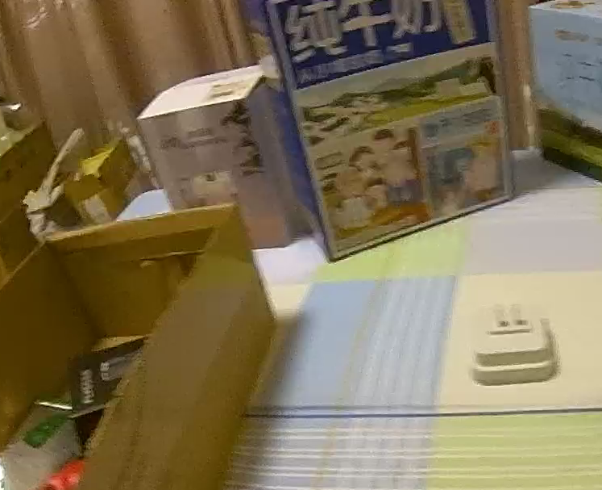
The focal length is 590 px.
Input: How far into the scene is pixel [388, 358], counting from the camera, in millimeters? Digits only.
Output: 475
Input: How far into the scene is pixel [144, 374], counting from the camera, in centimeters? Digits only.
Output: 33.3
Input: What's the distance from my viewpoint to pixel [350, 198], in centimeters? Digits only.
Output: 59.3
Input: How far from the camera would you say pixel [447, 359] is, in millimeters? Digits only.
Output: 458
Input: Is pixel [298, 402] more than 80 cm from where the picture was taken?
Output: No.
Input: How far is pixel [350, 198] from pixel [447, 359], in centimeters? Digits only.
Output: 20.2
